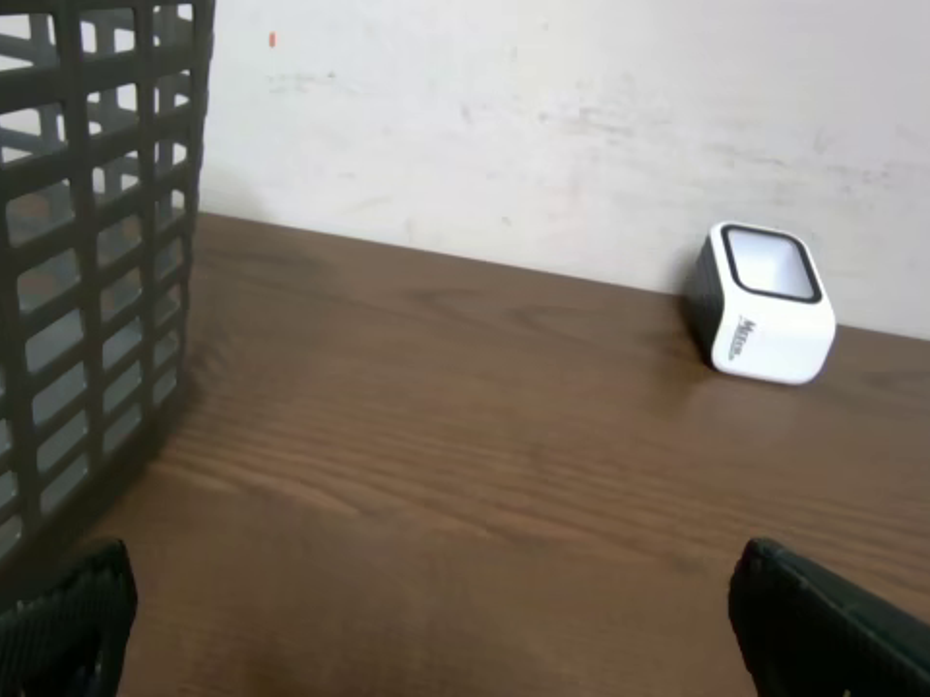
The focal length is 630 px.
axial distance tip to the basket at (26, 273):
10.7 centimetres
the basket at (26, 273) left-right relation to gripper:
left
